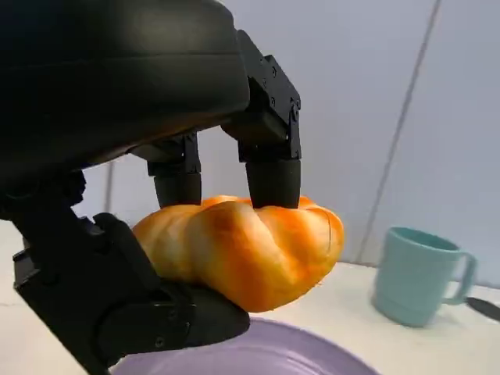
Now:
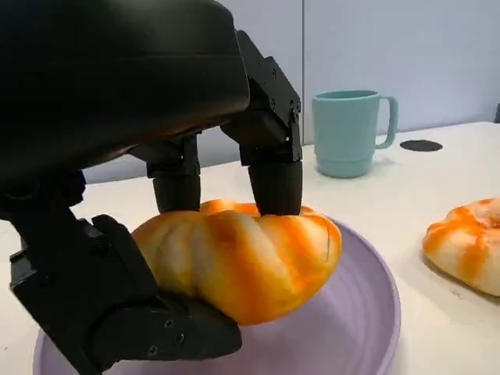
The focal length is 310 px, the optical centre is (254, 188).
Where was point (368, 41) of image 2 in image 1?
[450, 186]
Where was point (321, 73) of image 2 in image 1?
[396, 203]
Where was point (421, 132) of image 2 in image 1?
[486, 290]
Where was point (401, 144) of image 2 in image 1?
[464, 299]
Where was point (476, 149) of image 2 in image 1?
out of view
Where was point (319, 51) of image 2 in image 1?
[400, 183]
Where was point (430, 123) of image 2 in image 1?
out of view
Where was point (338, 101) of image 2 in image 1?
[417, 247]
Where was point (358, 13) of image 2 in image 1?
[446, 160]
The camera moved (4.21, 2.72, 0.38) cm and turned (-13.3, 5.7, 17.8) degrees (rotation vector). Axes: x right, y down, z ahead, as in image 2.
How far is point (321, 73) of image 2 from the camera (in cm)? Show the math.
Match in image 1: (396, 203)
Lens distortion: small
Corrected for the turn = (396, 203) rotated by (13.3, -5.7, -17.8) degrees = (351, 93)
Parallax in x = 351 − 321 = 30 px
Pixels from centre = 351 − 254 = 97 px
Depth = (focal length × move right − pixels from centre × move ahead) / parallax = (310 × 4.21 − 97 × 0.38) / 30 = (1305.1 − 36.86) / 30 = 1268.24 / 30 = 42.3 cm
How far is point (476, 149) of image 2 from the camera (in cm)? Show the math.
Match in image 1: out of view, so can't triangulate
Depth ≈ 39.4 cm
